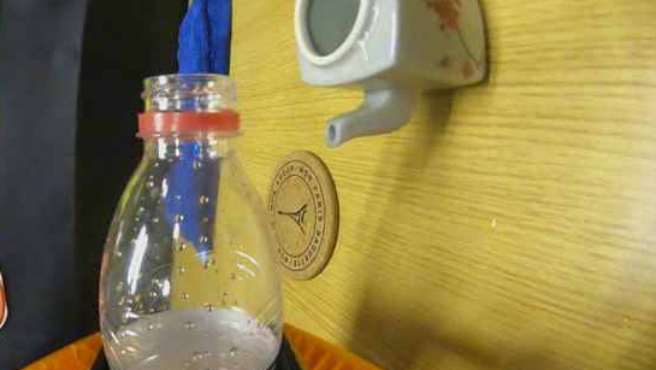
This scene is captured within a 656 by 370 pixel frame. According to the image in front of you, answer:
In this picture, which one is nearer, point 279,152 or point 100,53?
point 279,152

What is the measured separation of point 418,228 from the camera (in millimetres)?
163

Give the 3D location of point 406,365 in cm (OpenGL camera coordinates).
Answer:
(4.2, -9.0, -15.5)

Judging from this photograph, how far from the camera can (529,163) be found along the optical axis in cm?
12.1

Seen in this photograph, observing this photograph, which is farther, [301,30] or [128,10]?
[128,10]

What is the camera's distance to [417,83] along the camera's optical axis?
0.117m

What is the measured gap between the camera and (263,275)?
10.7 centimetres

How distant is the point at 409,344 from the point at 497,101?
0.380 ft

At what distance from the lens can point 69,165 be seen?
1.522 feet

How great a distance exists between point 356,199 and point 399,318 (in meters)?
0.071

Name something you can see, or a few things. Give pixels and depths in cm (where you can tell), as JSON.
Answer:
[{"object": "coaster", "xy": [303, 215], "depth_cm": 22.8}, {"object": "bench", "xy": [572, 154]}, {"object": "lidless teapot", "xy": [385, 22], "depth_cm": 9.7}, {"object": "water bottle", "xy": [191, 299]}]

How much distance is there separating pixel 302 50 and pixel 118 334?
0.117 meters

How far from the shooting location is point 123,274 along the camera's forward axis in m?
0.090

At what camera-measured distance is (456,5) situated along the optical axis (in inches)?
4.45

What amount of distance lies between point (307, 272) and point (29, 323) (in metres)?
0.597

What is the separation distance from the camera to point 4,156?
16.09 inches

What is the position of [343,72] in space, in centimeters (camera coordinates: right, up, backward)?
(0.6, 3.7, -11.2)

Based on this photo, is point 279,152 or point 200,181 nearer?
point 200,181
